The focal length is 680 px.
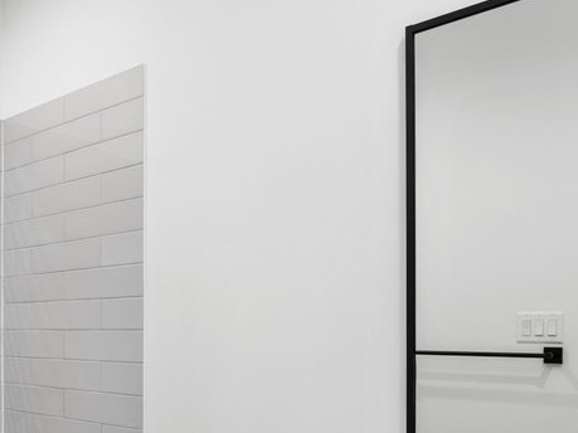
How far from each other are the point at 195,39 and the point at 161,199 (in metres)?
0.45

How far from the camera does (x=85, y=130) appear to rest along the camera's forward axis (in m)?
2.24

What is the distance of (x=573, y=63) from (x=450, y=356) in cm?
60

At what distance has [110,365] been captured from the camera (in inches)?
80.6

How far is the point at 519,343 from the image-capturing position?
1.40 metres

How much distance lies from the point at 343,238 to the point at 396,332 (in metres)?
0.26

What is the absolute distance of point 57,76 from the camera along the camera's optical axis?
2385 millimetres

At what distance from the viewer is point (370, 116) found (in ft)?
5.43

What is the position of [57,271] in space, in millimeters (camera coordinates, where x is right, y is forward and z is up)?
(-804, 2246, -189)

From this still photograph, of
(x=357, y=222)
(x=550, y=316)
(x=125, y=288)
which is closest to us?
(x=550, y=316)

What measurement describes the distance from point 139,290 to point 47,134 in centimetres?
73

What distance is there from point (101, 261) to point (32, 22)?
99 centimetres

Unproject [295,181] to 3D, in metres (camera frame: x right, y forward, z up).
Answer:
(0.00, 1.75, 0.07)

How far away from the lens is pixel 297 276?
5.60ft

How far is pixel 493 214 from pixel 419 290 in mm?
209

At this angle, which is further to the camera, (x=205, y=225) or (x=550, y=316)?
(x=205, y=225)

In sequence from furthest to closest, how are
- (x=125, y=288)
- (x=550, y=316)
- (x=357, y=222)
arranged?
(x=125, y=288) → (x=357, y=222) → (x=550, y=316)

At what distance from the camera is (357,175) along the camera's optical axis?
5.42ft

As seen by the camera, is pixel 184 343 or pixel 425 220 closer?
pixel 425 220

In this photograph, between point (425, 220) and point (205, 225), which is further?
point (205, 225)

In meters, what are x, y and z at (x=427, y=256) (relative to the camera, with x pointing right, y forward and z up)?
(0.29, 1.52, -0.10)

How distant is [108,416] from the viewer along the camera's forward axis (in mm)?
2022

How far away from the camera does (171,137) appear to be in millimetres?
2026
